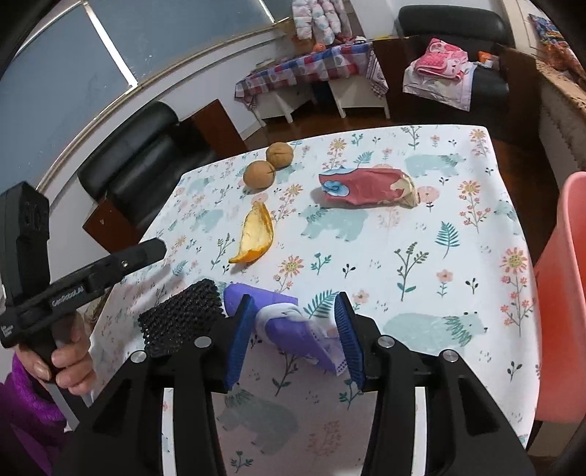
check: width of the red wrapper at [366, 189] < 5 centimeters? Return a boolean.
true
Quick one: the purple wrapper at [282, 322] or the black woven mat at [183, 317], which is farther out from the camera?
the black woven mat
checking depth order, the red wrapper at [366, 189] or the floral tabletop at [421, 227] nearer the camera?
the floral tabletop
